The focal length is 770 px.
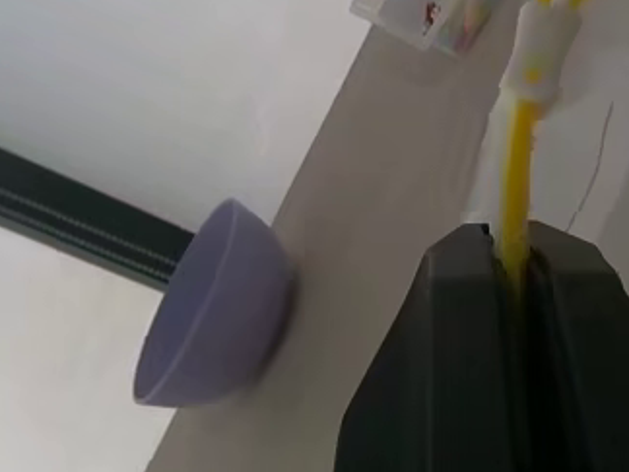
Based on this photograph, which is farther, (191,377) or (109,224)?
(109,224)

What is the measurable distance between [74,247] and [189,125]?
0.573ft

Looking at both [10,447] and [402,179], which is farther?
[10,447]

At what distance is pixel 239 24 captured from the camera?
833mm

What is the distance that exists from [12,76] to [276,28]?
0.273m

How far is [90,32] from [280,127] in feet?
0.716

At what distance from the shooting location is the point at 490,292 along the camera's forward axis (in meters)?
0.073

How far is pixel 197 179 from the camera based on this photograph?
2.874ft

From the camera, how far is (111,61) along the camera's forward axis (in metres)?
0.829

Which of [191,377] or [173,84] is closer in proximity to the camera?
[191,377]

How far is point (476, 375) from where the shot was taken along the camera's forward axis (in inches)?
2.59

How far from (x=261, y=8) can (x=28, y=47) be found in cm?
23.8

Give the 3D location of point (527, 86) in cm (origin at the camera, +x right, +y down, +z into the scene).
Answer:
(2.5, -1.8, 8.8)

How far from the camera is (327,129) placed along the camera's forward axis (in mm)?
618

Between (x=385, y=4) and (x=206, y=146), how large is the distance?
41.7cm

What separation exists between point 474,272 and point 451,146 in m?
0.312

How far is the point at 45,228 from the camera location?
84.1 centimetres

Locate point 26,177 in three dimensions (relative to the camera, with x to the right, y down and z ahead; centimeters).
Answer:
(-29.6, -6.2, 84.5)

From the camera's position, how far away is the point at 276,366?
0.481m

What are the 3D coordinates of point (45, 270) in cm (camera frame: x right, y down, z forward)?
(-27.9, 3.5, 86.0)

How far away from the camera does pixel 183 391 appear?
0.485 metres
